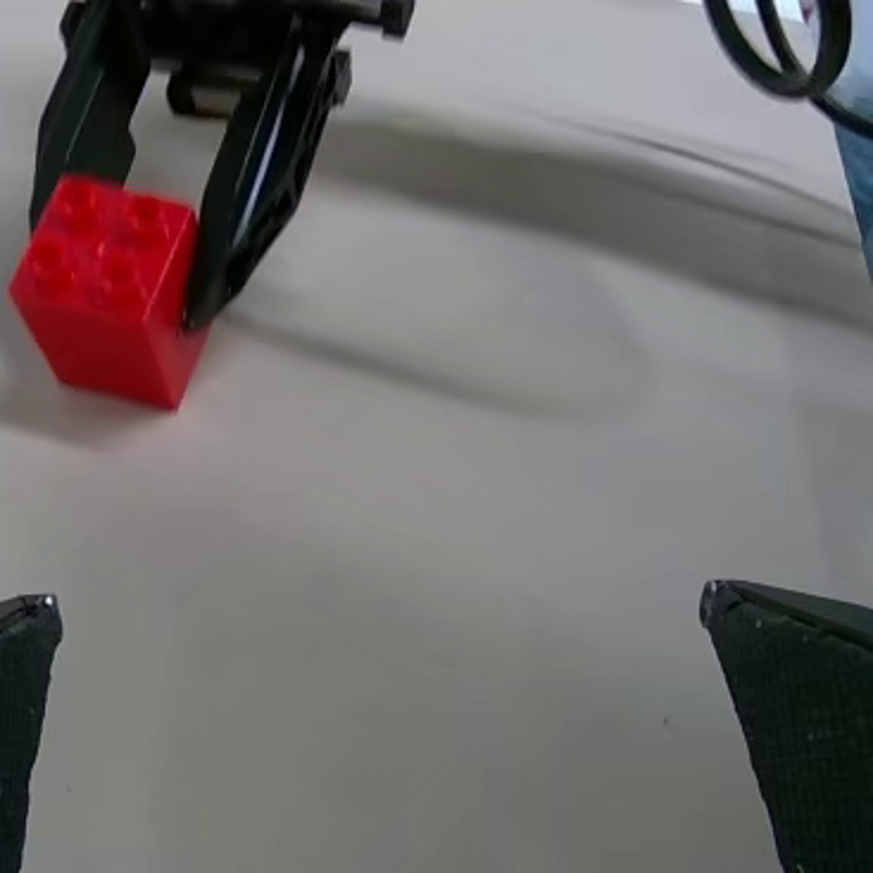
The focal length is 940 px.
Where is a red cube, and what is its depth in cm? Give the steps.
Location: (105, 286)
Endpoints: (21, 264), (183, 311)
Size in pixels = sqrt((183 - 21)**2 + (311 - 264)**2) = 169 px
Physical size ~ 3.6 cm
Depth = focal length * physical size / size in pixels = 940 * 3.6 / 169 = 20.0 cm
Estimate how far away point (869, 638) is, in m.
0.077
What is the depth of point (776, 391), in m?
0.268
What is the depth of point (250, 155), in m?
0.205
